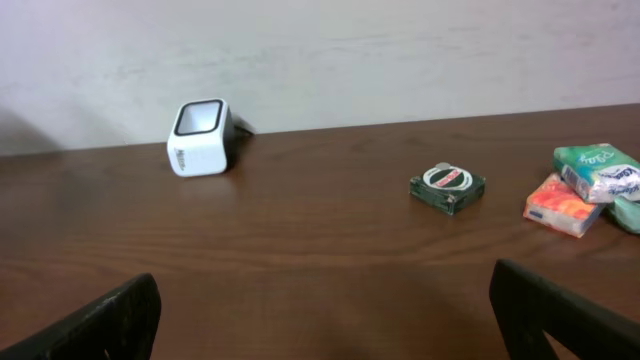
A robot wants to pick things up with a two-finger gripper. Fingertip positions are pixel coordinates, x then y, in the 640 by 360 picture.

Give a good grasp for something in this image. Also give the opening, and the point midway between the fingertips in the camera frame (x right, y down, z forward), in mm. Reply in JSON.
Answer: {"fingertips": [[441, 217], [488, 187]], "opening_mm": 86, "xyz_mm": [174, 27, 377]}

